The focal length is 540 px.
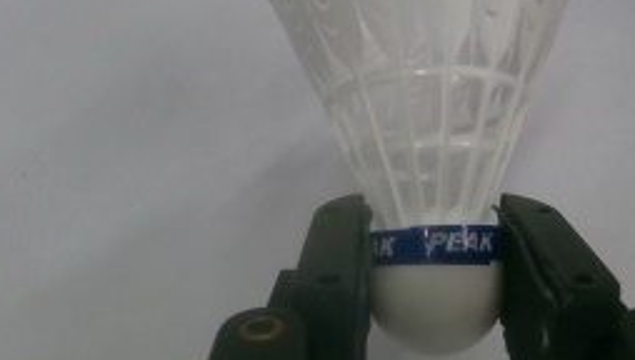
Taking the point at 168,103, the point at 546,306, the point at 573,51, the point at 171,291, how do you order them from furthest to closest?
1. the point at 573,51
2. the point at 168,103
3. the point at 171,291
4. the point at 546,306

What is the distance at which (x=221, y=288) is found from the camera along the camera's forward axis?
0.485 ft

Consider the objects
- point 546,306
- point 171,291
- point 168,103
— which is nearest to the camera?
point 546,306

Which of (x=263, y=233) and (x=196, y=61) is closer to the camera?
(x=263, y=233)

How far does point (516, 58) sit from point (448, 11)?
0.049 feet

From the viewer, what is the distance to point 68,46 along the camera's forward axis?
0.173 meters

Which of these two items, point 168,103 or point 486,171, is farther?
point 168,103

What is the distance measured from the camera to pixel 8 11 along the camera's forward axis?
0.175 m

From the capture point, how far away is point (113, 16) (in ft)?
0.588

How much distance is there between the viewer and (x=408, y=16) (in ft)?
0.254

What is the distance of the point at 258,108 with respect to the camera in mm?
172

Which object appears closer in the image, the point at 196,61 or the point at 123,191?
the point at 123,191

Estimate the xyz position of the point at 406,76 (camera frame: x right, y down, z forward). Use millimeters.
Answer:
(13, -16, 81)

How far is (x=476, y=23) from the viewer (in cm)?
7.9

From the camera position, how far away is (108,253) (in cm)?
14.8

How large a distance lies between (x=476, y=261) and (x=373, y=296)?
0.74 inches

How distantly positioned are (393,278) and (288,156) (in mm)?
82

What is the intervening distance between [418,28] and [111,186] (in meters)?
0.108

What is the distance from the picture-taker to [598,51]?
20.3cm

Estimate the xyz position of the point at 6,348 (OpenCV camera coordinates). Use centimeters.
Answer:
(-7.3, 4.0, 13.6)

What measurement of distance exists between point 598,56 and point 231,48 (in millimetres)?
138

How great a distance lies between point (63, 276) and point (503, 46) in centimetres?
12.1

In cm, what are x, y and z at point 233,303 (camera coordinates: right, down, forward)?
(-2.2, 3.3, 14.7)
